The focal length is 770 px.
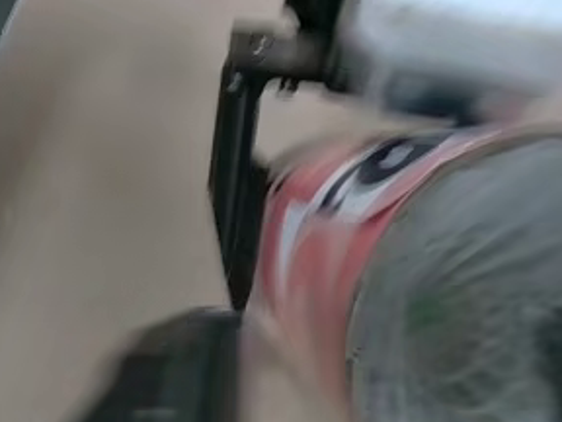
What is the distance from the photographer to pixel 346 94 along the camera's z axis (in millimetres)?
182

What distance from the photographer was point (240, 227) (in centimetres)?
21.6

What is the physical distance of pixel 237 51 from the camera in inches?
8.24

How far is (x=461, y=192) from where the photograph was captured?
0.386ft

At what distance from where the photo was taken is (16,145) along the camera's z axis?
0.281 m

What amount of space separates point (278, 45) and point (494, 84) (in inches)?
2.90

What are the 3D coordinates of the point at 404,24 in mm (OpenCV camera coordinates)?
(24, -35, 145)

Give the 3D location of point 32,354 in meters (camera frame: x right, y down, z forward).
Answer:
(-0.077, 0.045, 0.237)

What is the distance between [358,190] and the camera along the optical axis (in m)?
0.131

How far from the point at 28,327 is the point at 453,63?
0.160 meters

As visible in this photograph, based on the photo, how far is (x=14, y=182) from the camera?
27.2cm

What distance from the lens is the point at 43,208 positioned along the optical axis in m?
0.268

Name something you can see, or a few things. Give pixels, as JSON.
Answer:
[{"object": "tube", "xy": [334, 245]}]
